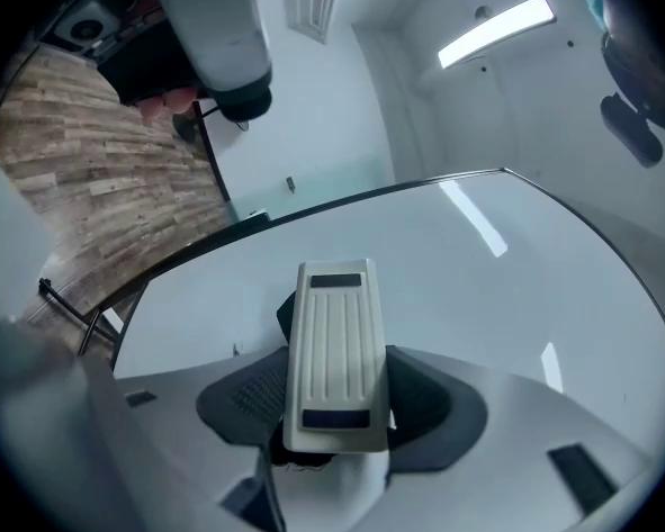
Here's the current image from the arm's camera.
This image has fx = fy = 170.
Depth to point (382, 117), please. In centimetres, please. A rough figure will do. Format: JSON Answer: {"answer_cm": 179}
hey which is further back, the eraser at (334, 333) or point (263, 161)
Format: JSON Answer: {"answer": "point (263, 161)"}
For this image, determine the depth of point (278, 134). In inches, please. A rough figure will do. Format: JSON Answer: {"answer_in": 70}
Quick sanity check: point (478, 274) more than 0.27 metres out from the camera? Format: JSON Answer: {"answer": false}
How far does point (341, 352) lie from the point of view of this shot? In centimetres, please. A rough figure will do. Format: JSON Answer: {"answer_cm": 10}
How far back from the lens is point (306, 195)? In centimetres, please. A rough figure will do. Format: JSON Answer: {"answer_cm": 215}
